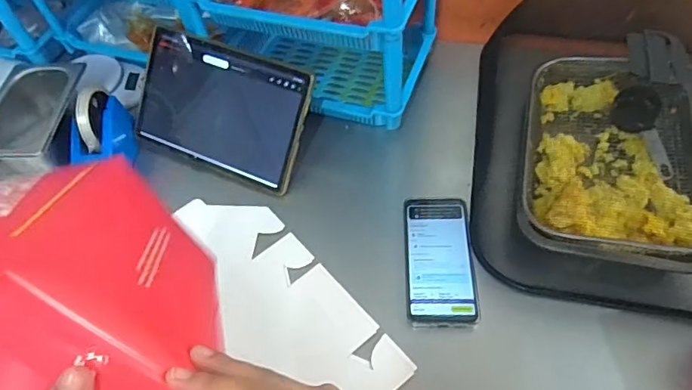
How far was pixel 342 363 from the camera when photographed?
54.5 cm

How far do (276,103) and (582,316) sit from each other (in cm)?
45.0

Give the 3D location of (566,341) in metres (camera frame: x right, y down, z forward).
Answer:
(0.236, 0.157, 0.546)

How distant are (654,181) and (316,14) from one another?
470 millimetres

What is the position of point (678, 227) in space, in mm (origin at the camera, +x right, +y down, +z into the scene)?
(361, 36, 553)

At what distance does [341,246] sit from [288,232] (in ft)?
0.24

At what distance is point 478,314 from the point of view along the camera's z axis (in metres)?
0.57

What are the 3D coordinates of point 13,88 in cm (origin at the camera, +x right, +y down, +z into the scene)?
(-48.2, -15.5, 73.7)

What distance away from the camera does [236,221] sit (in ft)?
2.17

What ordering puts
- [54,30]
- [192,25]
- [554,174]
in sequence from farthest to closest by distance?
1. [54,30]
2. [192,25]
3. [554,174]

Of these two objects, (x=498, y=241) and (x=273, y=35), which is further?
(x=273, y=35)

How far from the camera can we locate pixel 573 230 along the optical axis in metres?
0.56

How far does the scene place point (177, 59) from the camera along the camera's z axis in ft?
2.37

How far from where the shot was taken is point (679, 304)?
549mm

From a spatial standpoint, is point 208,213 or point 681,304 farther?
point 208,213

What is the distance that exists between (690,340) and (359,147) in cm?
46.0

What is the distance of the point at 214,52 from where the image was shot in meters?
0.69

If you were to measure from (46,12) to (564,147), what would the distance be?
834 millimetres

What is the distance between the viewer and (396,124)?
71.6 cm

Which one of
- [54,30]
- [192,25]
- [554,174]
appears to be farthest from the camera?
[54,30]

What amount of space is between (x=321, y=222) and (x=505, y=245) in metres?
0.24

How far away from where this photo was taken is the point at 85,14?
2.914 feet

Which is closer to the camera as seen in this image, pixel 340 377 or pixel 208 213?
pixel 340 377
